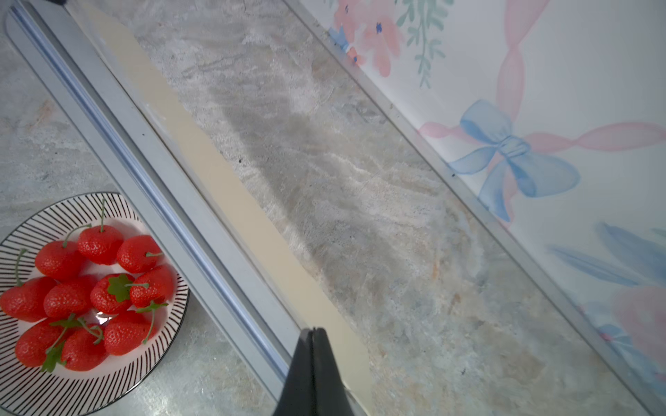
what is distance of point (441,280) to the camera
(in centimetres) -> Depth: 32cm.
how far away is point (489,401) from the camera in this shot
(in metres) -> Somewhere near 0.29m.
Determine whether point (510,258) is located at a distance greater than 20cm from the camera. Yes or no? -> yes
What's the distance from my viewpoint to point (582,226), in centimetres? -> Its depth is about 29cm.
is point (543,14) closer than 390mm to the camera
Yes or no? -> yes
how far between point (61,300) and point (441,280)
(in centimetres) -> Approximately 43cm.
